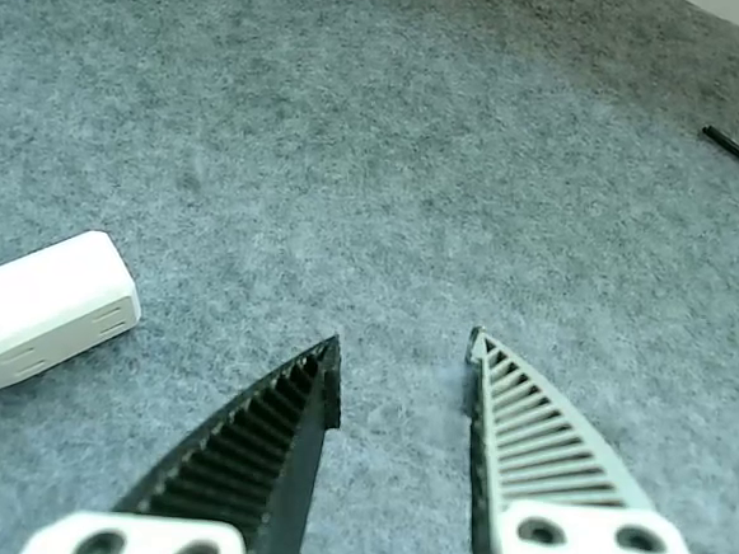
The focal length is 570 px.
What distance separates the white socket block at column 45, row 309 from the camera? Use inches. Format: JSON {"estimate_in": 5.5}
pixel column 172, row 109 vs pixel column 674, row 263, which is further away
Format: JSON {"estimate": "pixel column 674, row 263"}
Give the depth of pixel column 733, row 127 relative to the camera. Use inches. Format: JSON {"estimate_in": 11.4}
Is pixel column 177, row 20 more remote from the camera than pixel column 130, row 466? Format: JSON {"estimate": true}
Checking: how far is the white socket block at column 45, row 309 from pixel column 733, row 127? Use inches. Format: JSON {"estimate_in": 12.4}
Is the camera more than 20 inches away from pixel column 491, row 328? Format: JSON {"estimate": false}
